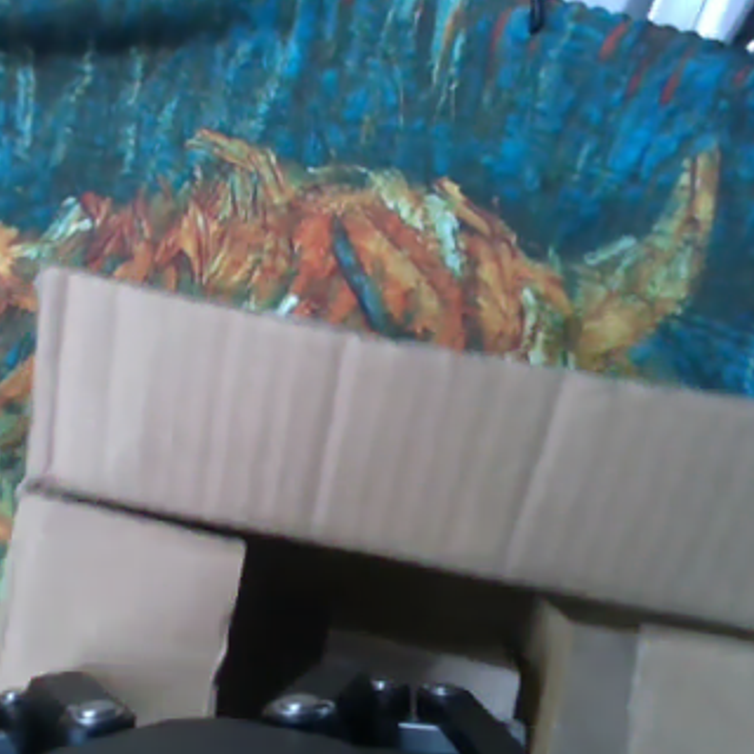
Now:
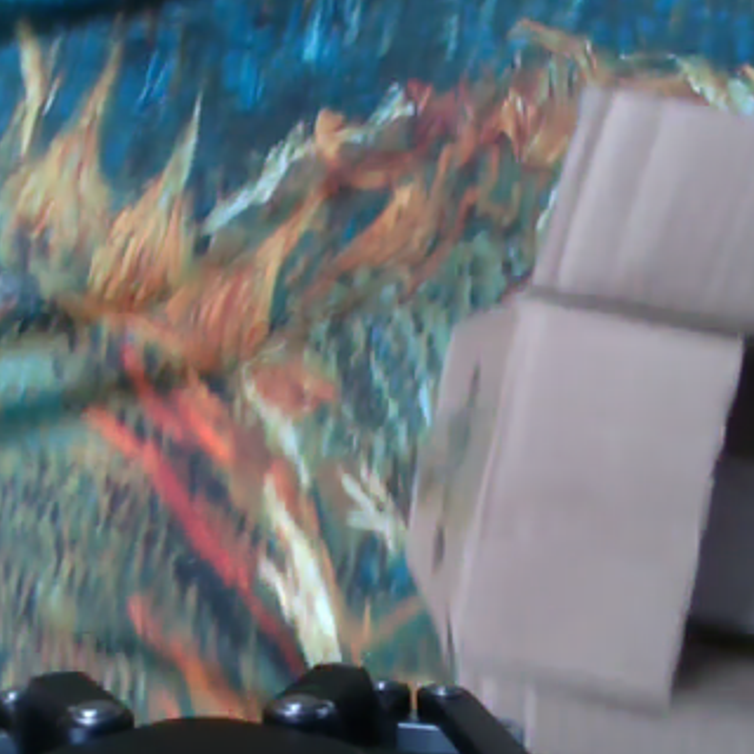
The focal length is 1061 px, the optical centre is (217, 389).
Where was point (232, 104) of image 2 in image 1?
out of view
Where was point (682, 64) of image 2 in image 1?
[374, 179]
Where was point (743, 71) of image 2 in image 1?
[440, 186]
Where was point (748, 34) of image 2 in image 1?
[446, 144]
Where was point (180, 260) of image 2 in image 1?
out of view
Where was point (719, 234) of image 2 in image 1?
[204, 431]
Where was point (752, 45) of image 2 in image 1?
[451, 157]
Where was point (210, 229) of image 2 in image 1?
out of view
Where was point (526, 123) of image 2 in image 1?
[207, 241]
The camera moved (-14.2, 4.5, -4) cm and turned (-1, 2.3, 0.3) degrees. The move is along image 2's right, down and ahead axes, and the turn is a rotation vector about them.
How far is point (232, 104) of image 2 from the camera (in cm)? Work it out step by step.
Same point in image 1: out of view, so can't triangulate
Depth by eye ≈ 43.3 cm
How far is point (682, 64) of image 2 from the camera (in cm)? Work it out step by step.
Same point in image 1: (374, 179)
Lens distortion: small
Without the rotation = (374, 179) rotated by (1, -2.3, -0.3) degrees = (330, 160)
Disparity in x = 330 - 682 = -352 px
Pixels from centre = 330 - 217 = 113 px
Depth = (focal length * move right - pixels from centre * move ahead) / disparity = (1061 * (-14.2) - 113 * (-4)) / (-352) = (-15066.2 - (-452)) / (-352) = -14614.2 / (-352) = 41.5 cm
